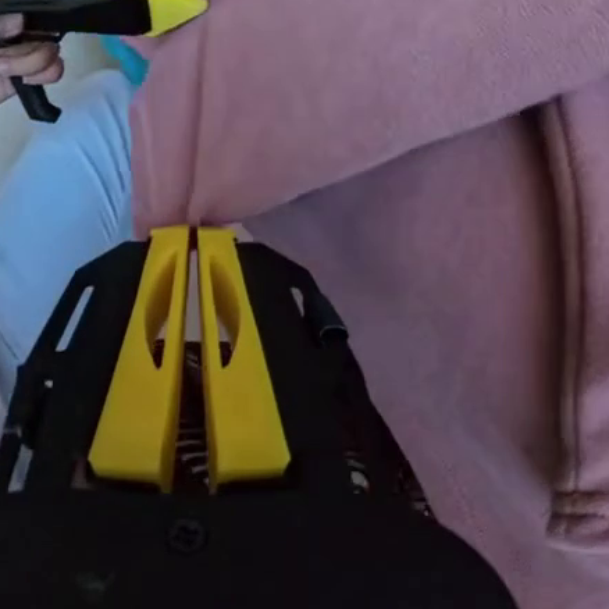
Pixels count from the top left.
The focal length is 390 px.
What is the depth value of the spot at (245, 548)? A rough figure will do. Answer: 50mm
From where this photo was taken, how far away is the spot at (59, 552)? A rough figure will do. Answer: 41mm
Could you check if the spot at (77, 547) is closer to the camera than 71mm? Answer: yes
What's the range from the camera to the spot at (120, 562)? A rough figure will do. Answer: 44mm
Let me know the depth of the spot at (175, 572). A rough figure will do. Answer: 45mm
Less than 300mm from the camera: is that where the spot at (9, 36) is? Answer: yes
